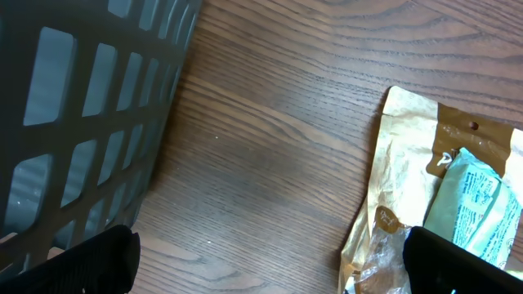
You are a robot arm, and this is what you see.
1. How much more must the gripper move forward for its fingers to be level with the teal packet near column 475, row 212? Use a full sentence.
For the fingertips to be even with the teal packet near column 475, row 212, the arm must advance 0.082 m.
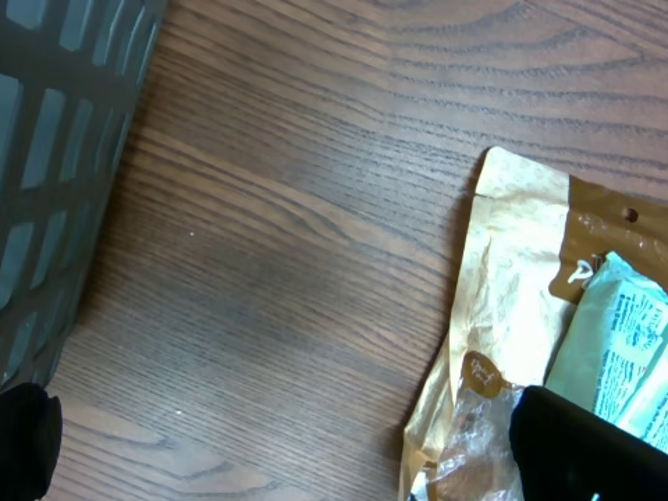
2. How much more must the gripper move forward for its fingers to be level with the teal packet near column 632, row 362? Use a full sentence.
For the fingertips to be even with the teal packet near column 632, row 362, the arm must advance 0.082 m.
